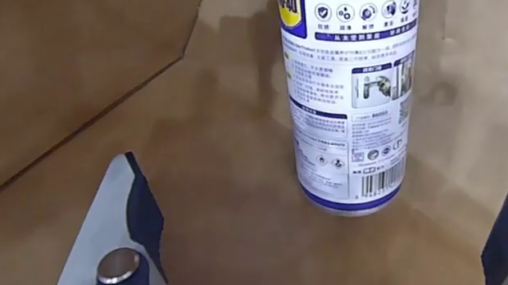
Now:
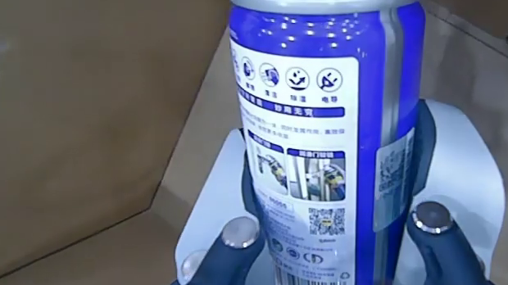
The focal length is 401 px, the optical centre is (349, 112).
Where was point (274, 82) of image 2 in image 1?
moved
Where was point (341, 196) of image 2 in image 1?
moved
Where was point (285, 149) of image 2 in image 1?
moved
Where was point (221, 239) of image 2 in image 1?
moved
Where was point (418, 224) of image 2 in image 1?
moved
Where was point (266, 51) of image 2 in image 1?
moved
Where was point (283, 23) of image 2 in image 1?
moved
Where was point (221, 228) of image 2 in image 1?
moved
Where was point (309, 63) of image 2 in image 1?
moved
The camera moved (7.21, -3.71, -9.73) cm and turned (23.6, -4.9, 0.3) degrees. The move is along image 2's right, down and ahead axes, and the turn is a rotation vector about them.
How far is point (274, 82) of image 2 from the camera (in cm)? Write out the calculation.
Match in image 1: it moved, so can't triangulate
Depth ≈ 8.0 cm
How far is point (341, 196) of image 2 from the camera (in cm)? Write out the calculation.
Match in image 1: it moved, so can't triangulate
Depth ≈ 9.1 cm
